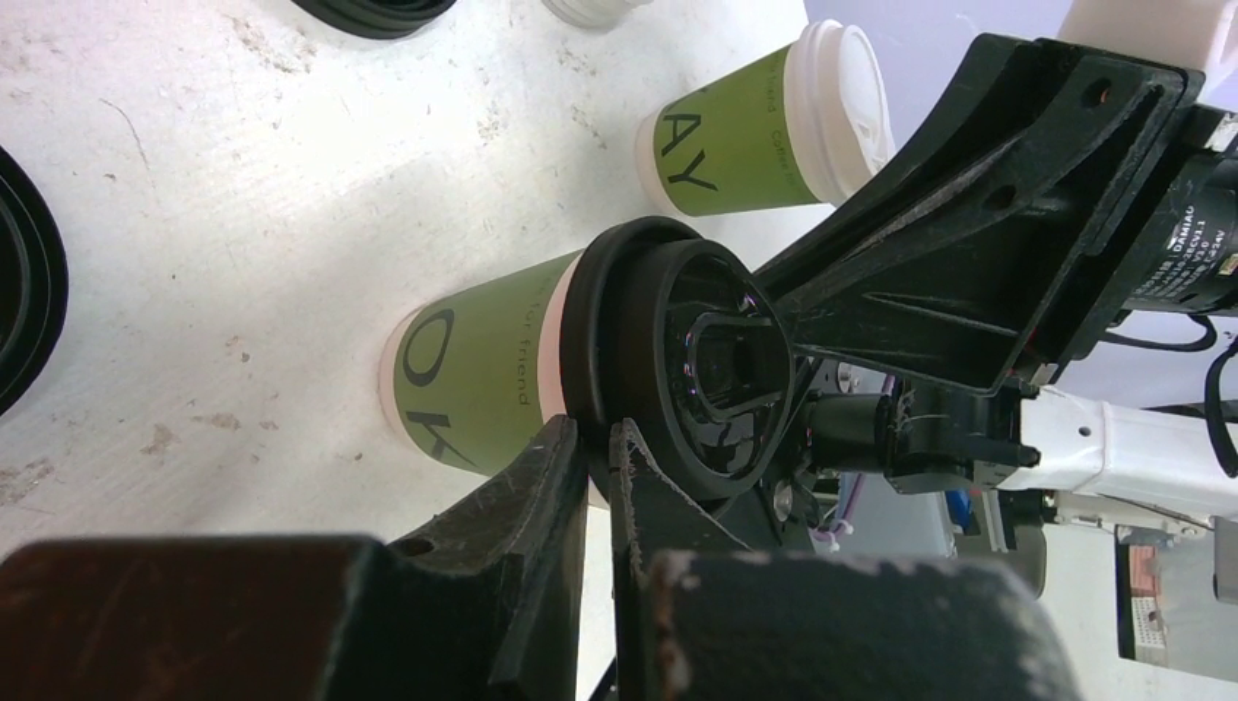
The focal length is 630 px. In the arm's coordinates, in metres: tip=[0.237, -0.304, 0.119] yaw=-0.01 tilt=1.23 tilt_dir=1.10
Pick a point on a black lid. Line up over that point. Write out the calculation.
Black lid: at (32, 249)
Where the gripper would land: (485, 429)
Gap right in the picture ≈ -0.089 m
Gap up in the picture ≈ 0.040 m
Picture right, in the arm's axes = (cos(yaw), sin(yaw)) = (cos(-0.01), sin(-0.01)) = (1.000, -0.010)
Picture up, in the arm's axes = (-sin(yaw), cos(yaw)) = (0.010, 1.000)
Move = gap right × picture right + gap up × picture up = -0.089 × (1.000, -0.010) + 0.040 × (0.010, 1.000) = (-0.089, 0.041) m
Target = tip + move = (0.237, -0.304) + (-0.089, 0.041) = (0.148, -0.263) m
Distance to move = √((-0.089)² + 0.041²) = 0.098 m
Already lined up (within 0.02 m)? 0.098 ≥ 0.02, so no
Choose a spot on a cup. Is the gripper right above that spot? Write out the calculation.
Cup: at (775, 139)
Where the gripper would land: (485, 429)
Gap right in the picture ≈ 0.154 m
Gap up in the picture ≈ 0.137 m
Picture right, in the arm's axes = (cos(yaw), sin(yaw)) = (cos(-0.01), sin(-0.01)) = (1.000, -0.010)
Picture up, in the arm's axes = (-sin(yaw), cos(yaw)) = (0.010, 1.000)
Move = gap right × picture right + gap up × picture up = 0.154 × (1.000, -0.010) + 0.137 × (0.010, 1.000) = (0.155, 0.135) m
Target = tip + move = (0.237, -0.304) + (0.155, 0.135) = (0.392, -0.169) m
Distance to move = √(0.155² + 0.135²) = 0.206 m
Lined up (within 0.02 m)? 0.206 ≥ 0.02, so no
